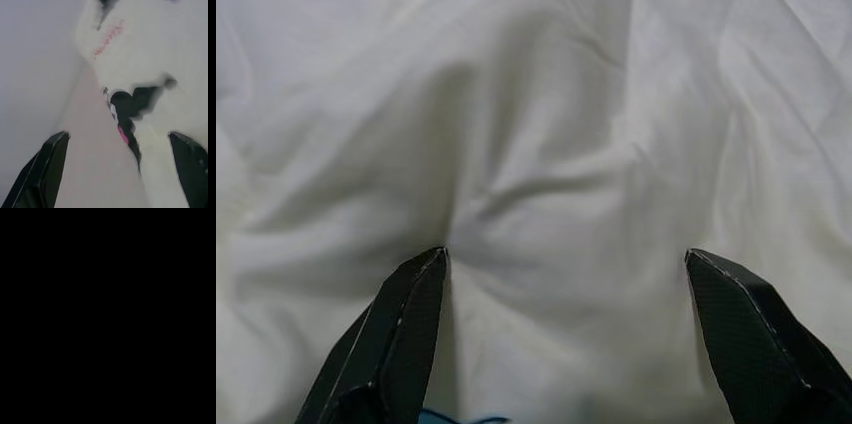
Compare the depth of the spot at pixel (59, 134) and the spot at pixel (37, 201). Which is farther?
spot at pixel (59, 134)
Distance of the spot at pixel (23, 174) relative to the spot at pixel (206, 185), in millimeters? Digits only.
74
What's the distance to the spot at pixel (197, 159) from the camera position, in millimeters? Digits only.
77
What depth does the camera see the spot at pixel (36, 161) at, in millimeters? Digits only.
74
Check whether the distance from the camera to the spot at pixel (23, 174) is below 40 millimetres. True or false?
False
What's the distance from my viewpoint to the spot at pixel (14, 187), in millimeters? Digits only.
66
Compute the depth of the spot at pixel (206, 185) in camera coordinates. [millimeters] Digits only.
70
